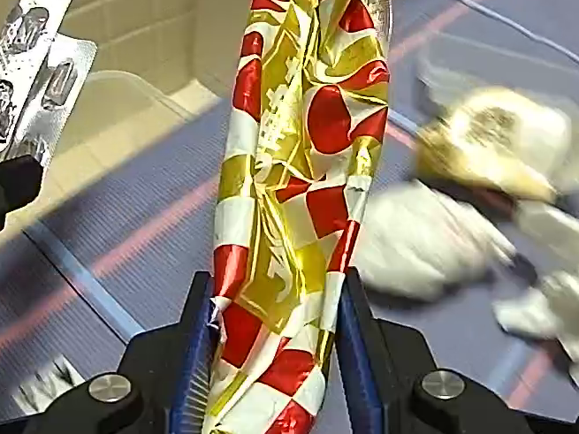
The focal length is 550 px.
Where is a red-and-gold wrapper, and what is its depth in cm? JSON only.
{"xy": [311, 79], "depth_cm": 15.4}
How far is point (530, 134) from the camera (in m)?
0.235
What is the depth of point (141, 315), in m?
0.198
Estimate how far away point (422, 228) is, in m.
0.205
